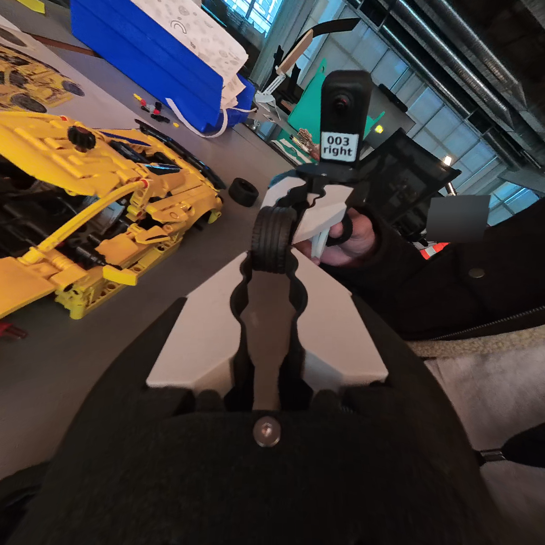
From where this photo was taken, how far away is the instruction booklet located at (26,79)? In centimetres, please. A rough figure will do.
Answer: Around 25 centimetres
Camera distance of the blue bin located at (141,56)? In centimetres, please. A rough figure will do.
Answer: Around 40 centimetres
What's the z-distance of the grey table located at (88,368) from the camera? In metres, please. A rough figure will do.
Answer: Around 0.13 metres
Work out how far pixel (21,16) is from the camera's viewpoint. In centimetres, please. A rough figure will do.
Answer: Around 35 centimetres
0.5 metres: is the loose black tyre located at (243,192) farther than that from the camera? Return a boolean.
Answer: False
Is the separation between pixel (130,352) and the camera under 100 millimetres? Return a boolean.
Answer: True
